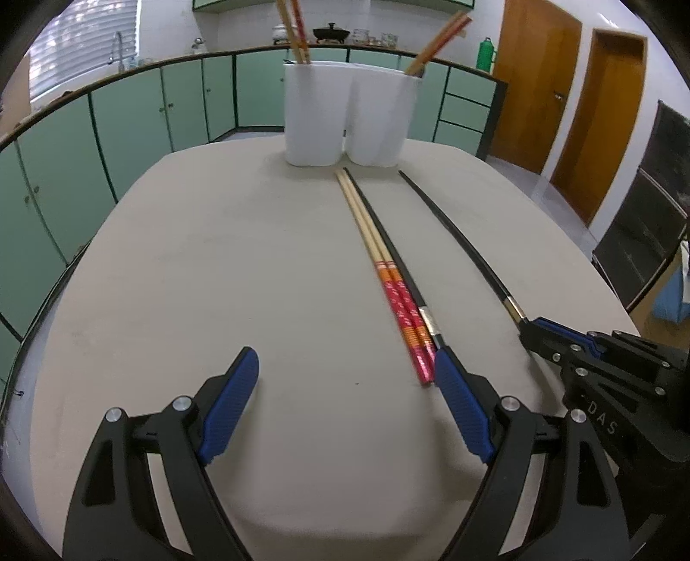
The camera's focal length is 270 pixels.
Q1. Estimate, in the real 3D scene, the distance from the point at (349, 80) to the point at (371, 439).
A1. approx. 11.5 inches

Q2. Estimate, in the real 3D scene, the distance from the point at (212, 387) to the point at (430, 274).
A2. approx. 6.0 inches

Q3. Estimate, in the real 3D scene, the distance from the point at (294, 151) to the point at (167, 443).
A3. approx. 11.4 inches

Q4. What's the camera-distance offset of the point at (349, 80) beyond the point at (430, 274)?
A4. approx. 1.1 inches

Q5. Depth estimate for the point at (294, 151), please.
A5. approx. 10.5 inches

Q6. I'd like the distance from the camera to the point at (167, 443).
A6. approx. 2.0 inches

